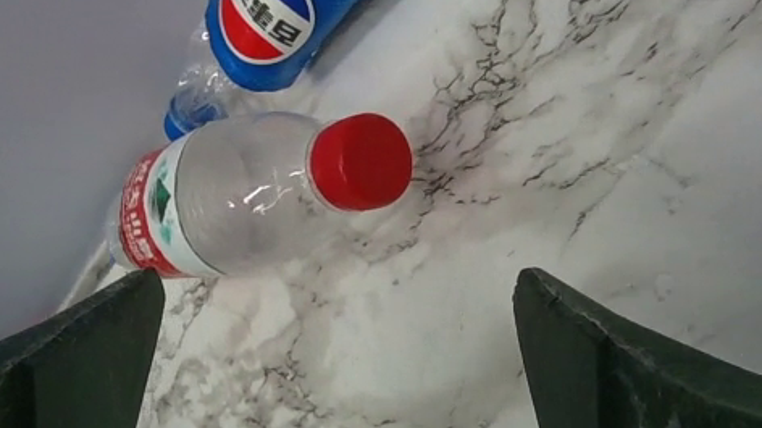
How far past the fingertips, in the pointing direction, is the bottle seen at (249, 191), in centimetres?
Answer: Still 8.7 cm.
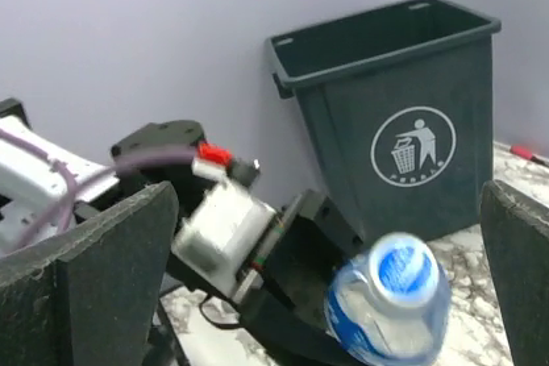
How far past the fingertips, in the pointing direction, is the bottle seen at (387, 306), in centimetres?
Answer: Still 1.0 cm.
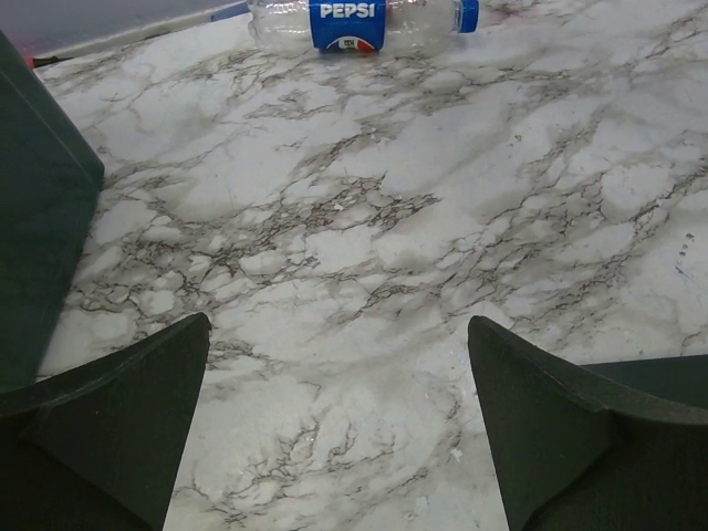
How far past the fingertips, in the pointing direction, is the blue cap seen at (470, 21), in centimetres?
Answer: Still 41.7 cm.
